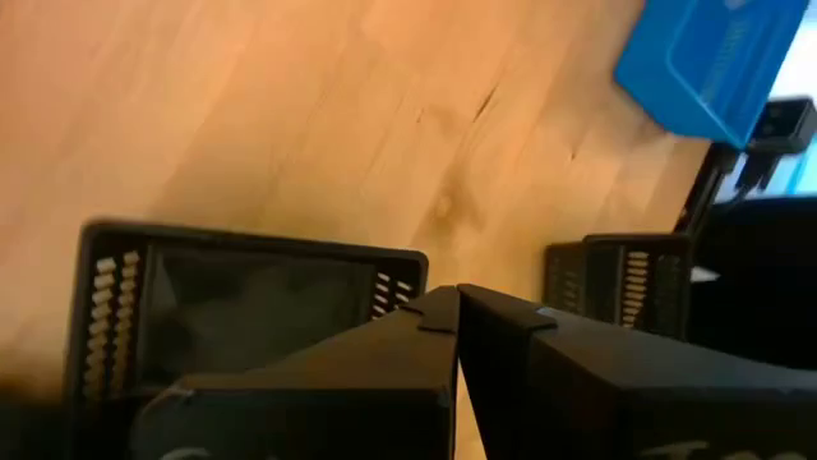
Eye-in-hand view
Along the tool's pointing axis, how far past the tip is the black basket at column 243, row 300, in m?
0.112 meters
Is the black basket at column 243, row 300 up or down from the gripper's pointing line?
down
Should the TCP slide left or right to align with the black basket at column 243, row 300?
left
